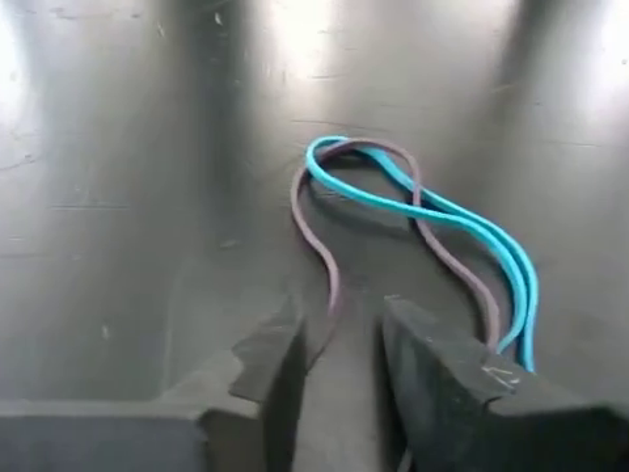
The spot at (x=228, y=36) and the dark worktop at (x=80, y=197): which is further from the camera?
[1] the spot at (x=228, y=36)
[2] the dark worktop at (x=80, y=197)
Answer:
[1] the spot at (x=228, y=36)
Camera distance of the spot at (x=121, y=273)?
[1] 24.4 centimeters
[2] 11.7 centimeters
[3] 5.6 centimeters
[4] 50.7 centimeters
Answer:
[2] 11.7 centimeters
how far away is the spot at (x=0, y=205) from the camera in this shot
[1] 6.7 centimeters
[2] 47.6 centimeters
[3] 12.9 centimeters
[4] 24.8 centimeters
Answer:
[3] 12.9 centimeters
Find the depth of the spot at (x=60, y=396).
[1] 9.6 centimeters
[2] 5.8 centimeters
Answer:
[1] 9.6 centimeters
